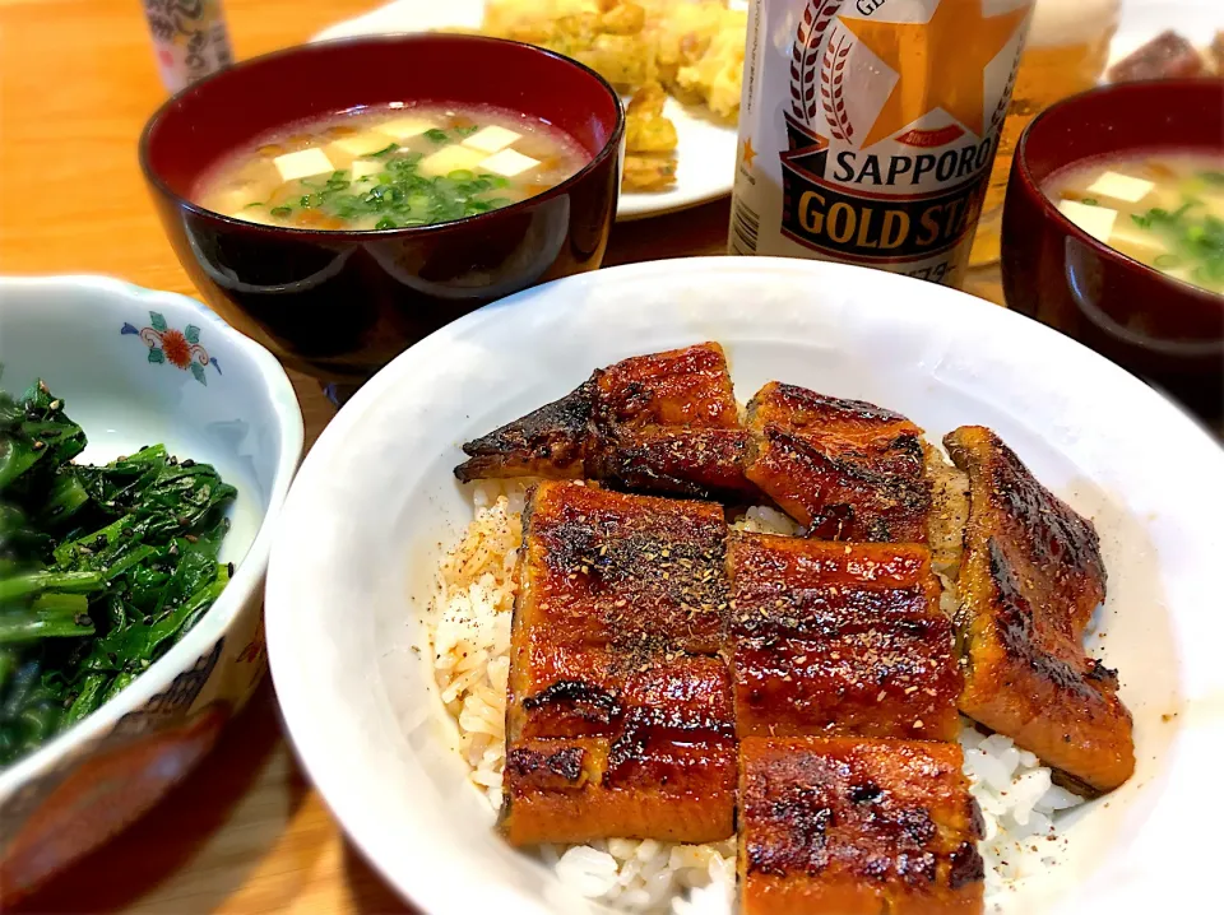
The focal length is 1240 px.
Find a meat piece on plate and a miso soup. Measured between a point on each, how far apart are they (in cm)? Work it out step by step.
Meat piece on plate: pixel (1034, 619), depth ≈ 25.0 cm
Miso soup: pixel (392, 167), depth ≈ 33.9 cm
Difference across the image ≈ 18.3 cm
Depth difference = 33.9 - 25.0 = 8.9 cm
Total distance = √(difference across the image² + depth difference²) = √(18.3² + 8.9²) = 20.3 cm
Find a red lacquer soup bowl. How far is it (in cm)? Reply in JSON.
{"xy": [385, 268], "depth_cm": 28.1}
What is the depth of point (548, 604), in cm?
24.9
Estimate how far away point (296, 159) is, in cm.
33.8
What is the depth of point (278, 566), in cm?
24.2
